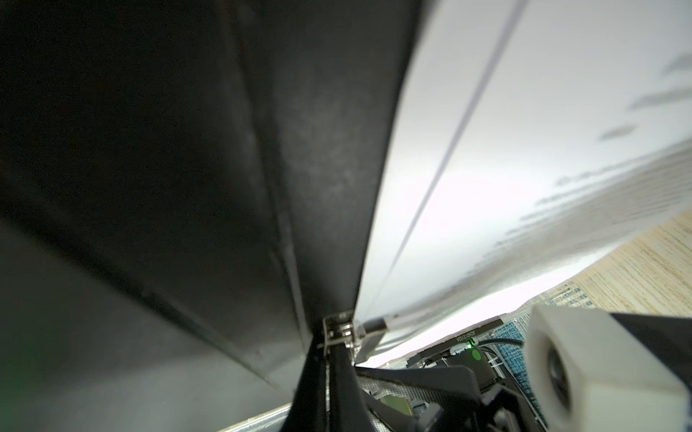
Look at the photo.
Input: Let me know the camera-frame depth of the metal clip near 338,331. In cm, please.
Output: 9.6 centimeters.
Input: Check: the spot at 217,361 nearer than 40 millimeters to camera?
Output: No.
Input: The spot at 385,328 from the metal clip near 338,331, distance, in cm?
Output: 3.3 centimeters.
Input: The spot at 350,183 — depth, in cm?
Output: 4.6 centimeters.
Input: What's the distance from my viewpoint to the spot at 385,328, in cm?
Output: 11.8 centimeters.
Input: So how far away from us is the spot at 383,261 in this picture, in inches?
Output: 2.8 inches.
